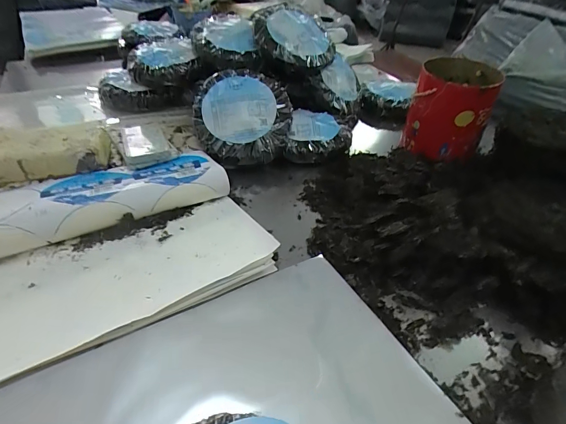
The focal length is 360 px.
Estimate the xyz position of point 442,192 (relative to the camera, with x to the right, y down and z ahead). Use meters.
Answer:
(0.284, -0.034, 0.641)

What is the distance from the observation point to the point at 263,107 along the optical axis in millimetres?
736

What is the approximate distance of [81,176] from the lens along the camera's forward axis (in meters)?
0.629

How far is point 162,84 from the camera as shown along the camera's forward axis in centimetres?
81.3

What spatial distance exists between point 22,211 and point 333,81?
71.6 cm

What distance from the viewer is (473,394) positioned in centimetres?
41.1

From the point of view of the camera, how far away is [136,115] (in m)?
0.812

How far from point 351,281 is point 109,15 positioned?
56.30 inches

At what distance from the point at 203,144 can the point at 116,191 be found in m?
0.224

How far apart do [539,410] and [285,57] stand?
75.9 centimetres

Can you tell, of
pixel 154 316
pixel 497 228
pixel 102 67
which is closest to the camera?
pixel 154 316

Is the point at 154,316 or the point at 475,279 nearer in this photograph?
the point at 154,316

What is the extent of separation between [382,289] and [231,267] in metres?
0.223

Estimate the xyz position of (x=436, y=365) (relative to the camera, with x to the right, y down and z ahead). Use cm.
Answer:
(18.6, 18.7, 43.7)

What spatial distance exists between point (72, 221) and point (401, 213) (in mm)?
515

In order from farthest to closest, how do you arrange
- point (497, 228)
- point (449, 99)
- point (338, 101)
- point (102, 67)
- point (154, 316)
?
point (102, 67) > point (338, 101) > point (449, 99) > point (497, 228) > point (154, 316)

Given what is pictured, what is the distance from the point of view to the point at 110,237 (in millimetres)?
558

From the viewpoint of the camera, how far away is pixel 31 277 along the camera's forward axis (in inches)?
19.73

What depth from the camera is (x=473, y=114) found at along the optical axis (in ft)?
2.253

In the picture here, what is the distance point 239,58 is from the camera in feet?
2.581

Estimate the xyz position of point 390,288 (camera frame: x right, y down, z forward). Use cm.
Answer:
(15.7, 11.2, 52.7)

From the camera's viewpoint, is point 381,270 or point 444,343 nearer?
point 444,343

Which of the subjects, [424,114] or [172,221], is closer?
[172,221]
